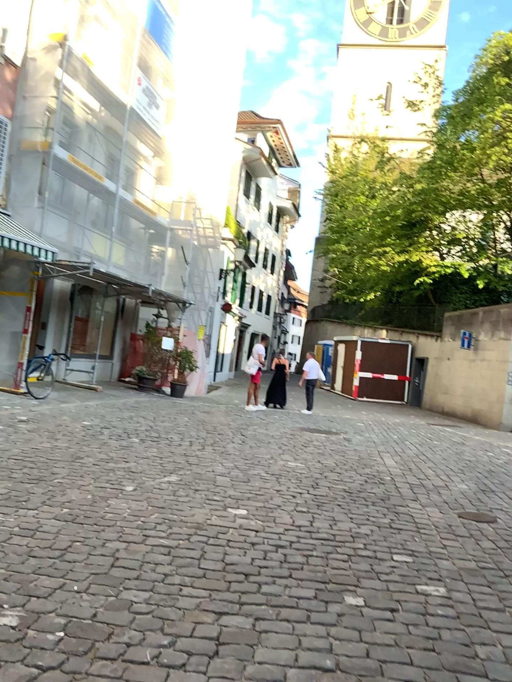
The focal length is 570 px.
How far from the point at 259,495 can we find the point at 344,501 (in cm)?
78

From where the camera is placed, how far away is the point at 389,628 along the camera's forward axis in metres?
2.57

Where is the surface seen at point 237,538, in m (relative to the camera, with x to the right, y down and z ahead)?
(-0.11, 1.30, 3.62)

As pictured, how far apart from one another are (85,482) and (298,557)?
6.30 ft

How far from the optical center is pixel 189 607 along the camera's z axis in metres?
2.60

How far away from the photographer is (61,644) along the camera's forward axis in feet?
7.27

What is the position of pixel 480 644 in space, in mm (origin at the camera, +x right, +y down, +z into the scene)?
(993, 1375, 2508)

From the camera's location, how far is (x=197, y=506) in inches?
166

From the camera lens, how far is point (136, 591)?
274 cm

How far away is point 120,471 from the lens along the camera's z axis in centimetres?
480

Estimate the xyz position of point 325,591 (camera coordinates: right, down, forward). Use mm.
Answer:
(356, 1306, 2875)

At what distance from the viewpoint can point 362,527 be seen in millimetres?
4133

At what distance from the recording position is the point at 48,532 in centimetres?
345

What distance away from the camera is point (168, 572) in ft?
9.78
